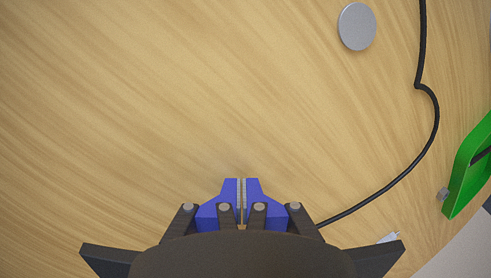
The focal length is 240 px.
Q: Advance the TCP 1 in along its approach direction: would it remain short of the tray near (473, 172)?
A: yes
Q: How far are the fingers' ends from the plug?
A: 7.7 in
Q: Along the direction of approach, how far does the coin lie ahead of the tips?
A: 0.6 in
